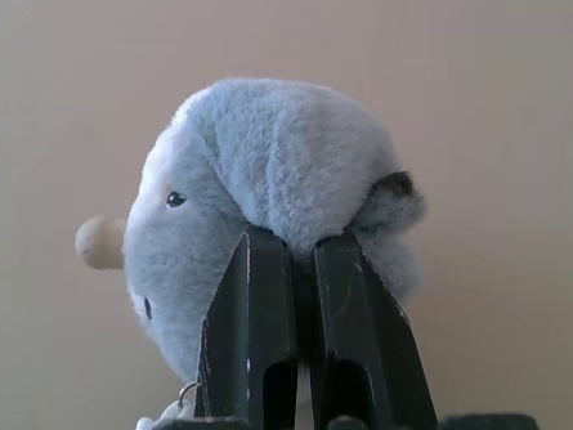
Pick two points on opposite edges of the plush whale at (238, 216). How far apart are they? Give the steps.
Physical size ≈ 6.9 cm
Opposite edges: (124, 260), (396, 158)
Size in pixels = √((396 - 124)² + (260 - 158)²) = 290 px
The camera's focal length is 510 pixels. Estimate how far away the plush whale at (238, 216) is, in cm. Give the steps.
Distance = focal length · physical size / size in pixels = 510 · 6.9 / 290 = 12.1 cm
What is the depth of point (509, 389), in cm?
14.3
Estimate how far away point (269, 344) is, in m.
0.082
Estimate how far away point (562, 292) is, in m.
0.157
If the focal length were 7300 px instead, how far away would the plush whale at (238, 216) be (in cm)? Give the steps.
Distance = focal length · physical size / size in pixels = 7300 · 6.9 / 290 = 173.7 cm
